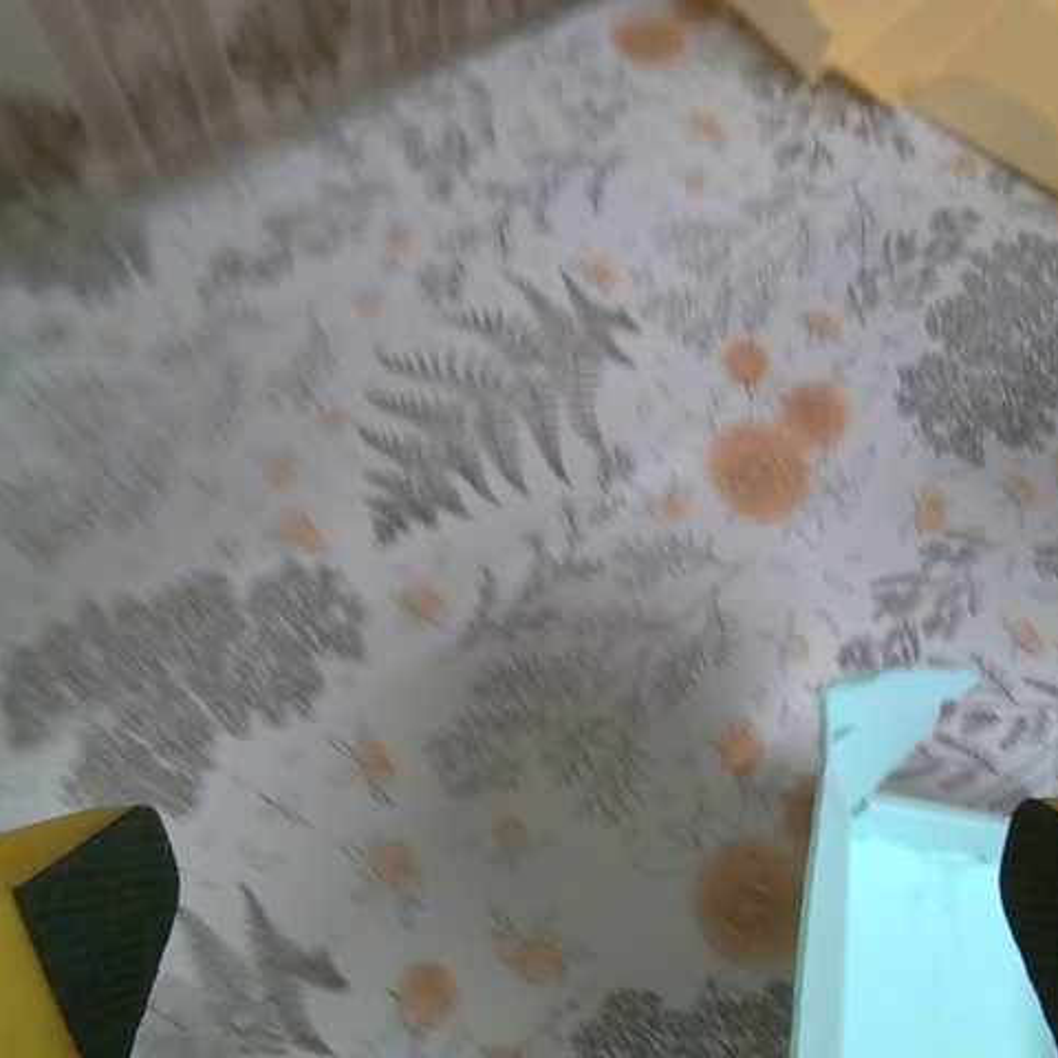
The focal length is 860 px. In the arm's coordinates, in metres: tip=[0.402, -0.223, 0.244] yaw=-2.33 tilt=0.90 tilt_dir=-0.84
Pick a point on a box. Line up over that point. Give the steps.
Box: pixel (915, 882)
Spot straight below the gripper: (514, 908)
Offset right in the image ≈ 0.146 m
Offset up in the image ≈ 0.007 m
Image right, in the arm's axes = (cos(yaw), sin(yaw)) = (cos(-2.33), sin(-2.33)) = (-0.688, -0.725)
Image up, in the arm's axes = (-sin(yaw), cos(yaw)) = (0.725, -0.688)
Move = offset right × image right + offset up × image up = 0.146 × (-0.688, -0.725) + 0.007 × (0.725, -0.688) = (-0.095, -0.111) m
Target = tip + move = (0.402, -0.223) + (-0.095, -0.111) = (0.307, -0.334) m
Length of the move = √((-0.095)² + (-0.111)²) = 0.146 m
Lined up before moving (within 0.02 m)? 0.146 ≥ 0.02, so no
